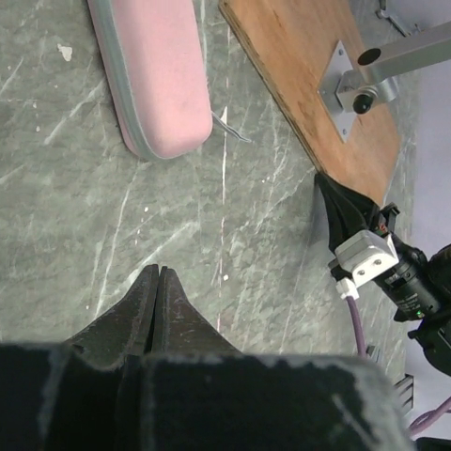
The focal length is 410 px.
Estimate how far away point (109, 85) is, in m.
0.311
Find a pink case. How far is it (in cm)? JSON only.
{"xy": [147, 32], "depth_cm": 28.3}
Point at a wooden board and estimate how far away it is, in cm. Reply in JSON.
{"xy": [288, 30], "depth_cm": 47.4}
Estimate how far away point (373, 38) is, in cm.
65.8
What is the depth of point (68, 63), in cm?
29.6
